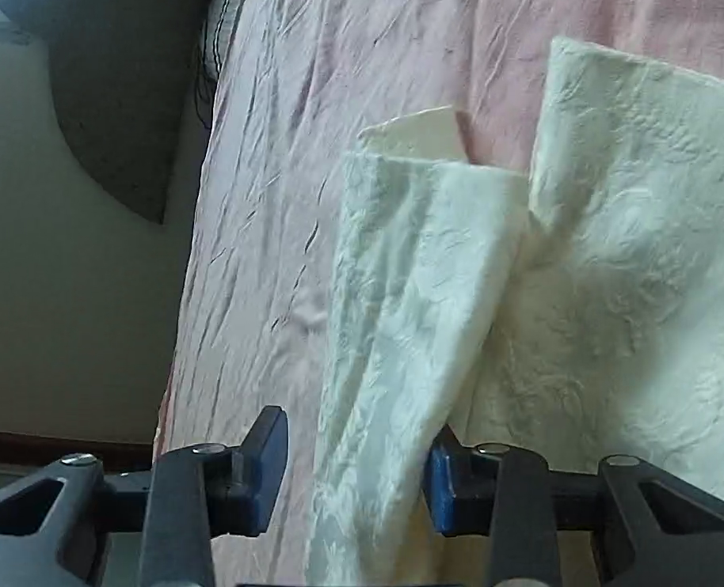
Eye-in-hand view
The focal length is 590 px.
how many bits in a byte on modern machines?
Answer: 8 bits
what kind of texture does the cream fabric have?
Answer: raised, swirly embossed pattern
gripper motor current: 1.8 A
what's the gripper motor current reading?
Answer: 1.8 A
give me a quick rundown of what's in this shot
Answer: A cream textured cloth with a folded part lies on a wrinkled pink fabric surface, with the gripper's dark jaws at the bottom and a pale wall and dark grey shape on the left.
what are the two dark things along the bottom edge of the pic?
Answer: gripper jaws
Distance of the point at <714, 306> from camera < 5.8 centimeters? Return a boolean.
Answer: false
